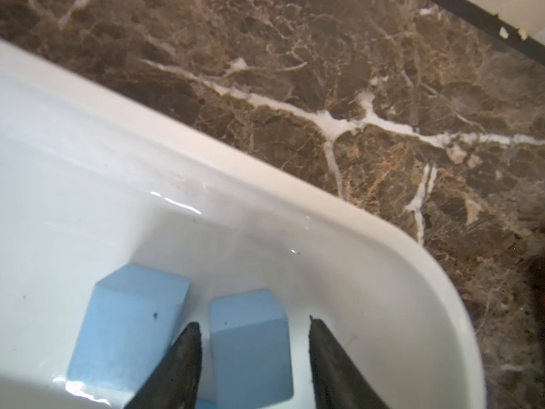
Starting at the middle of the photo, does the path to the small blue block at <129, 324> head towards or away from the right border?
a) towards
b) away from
b
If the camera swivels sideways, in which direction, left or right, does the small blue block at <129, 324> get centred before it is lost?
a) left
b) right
a
